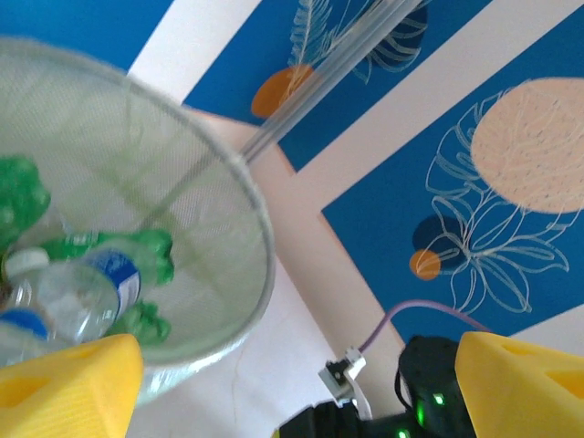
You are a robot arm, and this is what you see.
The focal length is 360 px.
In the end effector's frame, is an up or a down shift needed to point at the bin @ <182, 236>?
In the gripper's own frame, pointing straight at the bin @ <182, 236> requires the gripper to move down.

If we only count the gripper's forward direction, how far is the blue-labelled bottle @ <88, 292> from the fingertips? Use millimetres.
Roughly 118 mm ahead of the tips.

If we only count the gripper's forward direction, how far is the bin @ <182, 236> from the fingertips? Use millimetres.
Roughly 272 mm ahead of the tips.

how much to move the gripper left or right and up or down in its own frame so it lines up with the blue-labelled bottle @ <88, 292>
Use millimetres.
It's 136 mm left and 72 mm down in the gripper's frame.

